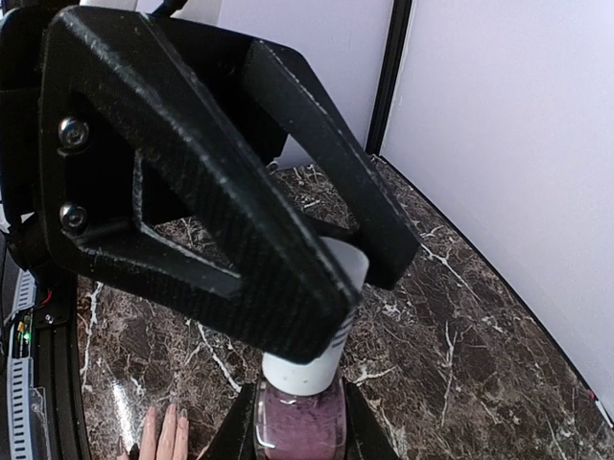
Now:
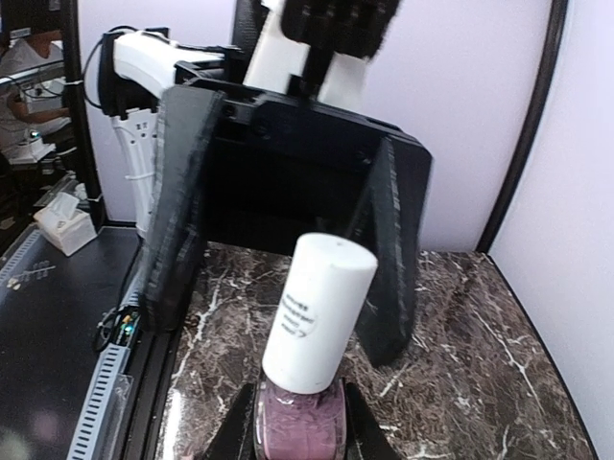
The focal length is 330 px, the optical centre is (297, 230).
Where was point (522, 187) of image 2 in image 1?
[401, 80]
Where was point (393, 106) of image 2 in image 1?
[244, 20]
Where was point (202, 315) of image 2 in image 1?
[92, 295]
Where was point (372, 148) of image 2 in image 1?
moved
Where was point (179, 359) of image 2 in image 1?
[82, 351]
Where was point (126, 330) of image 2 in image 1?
[24, 338]
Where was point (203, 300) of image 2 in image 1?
[90, 278]
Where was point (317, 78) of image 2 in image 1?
moved
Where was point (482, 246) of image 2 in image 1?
[371, 147]
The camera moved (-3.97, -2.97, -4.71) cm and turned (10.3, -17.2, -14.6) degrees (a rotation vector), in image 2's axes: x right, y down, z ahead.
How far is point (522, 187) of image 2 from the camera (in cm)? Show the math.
In image 1: (401, 80)
Lens distortion: too large to triangulate
Depth by eye ≈ 68.1 cm
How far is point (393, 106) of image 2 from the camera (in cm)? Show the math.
In image 1: (244, 20)
Lens distortion: too large to triangulate
Depth by eye ≈ 62.3 cm
